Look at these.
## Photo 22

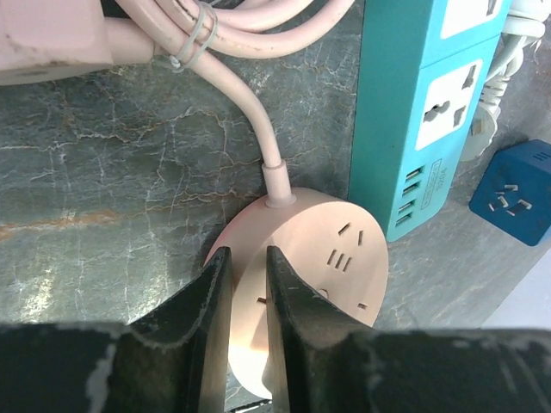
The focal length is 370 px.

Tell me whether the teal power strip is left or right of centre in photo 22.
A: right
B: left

A: right

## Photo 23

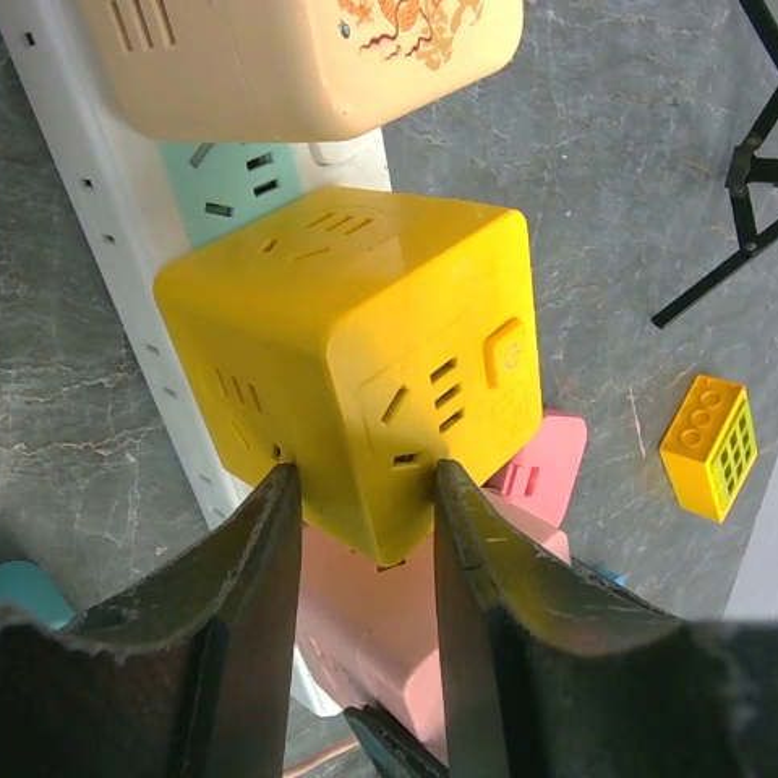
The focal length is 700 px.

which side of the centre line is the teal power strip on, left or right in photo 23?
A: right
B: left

B: left

